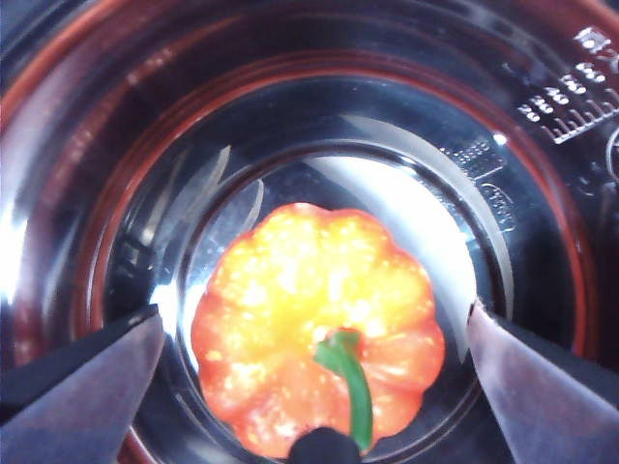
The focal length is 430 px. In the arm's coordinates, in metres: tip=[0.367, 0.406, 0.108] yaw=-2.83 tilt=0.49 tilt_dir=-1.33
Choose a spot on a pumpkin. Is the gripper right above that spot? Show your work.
Pumpkin: at (319, 371)
Spot straight below the gripper: (316, 314)
Gap right in the picture ≈ 0.001 m
Gap up in the picture ≈ -0.014 m
Picture right, in the arm's axes = (cos(yaw), sin(yaw)) = (cos(-2.83), sin(-2.83)) = (-0.952, -0.307)
Picture up, in the arm's axes = (-sin(yaw), cos(yaw)) = (0.307, -0.952)
Move = gap right × picture right + gap up × picture up = 0.001 × (-0.952, -0.307) + (-0.014) × (0.307, -0.952) = (-0.005, 0.013) m
Goal = tip + move = (0.367, 0.406) + (-0.005, 0.013) = (0.362, 0.419) m
Distance to move = √((-0.005)² + 0.013²) = 0.014 m
Lined up (within 0.02 m)? 0.014 < 0.02, so yes
